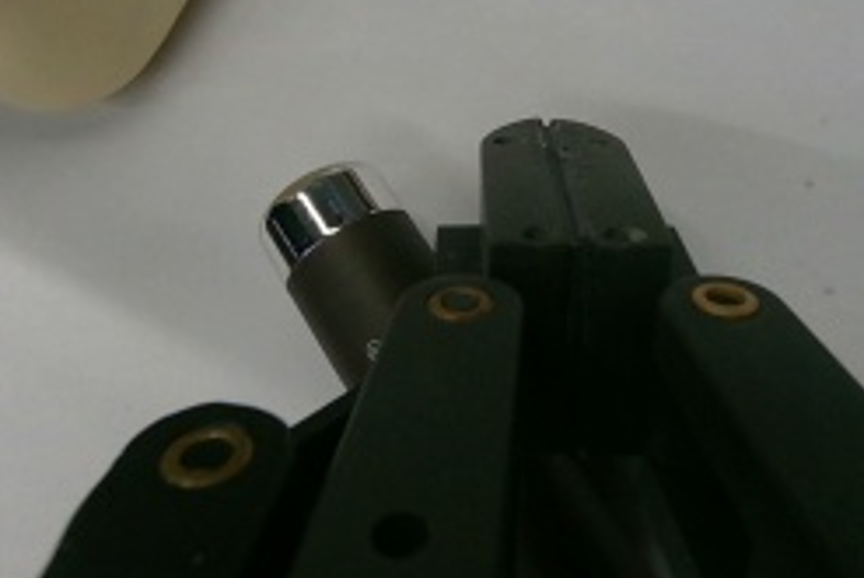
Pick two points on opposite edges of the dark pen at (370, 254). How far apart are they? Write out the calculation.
Physical span: about 1.7 cm
Edges: (296, 302), (415, 227)
Span in pixels = sqrt((415 - 296)^2 + (302 - 227)^2) = 141 px
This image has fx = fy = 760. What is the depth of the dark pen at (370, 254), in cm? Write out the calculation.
Distance from the camera = focal length * physical span / span in pixels = 760 * 1.7 / 141 = 9.2 cm
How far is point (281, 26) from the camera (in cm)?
13.4
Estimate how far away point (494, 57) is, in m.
0.12
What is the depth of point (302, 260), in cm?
9.4
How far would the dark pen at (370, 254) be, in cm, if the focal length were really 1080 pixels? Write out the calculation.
Distance from the camera = focal length * physical span / span in pixels = 1080 * 1.7 / 141 = 13.0 cm
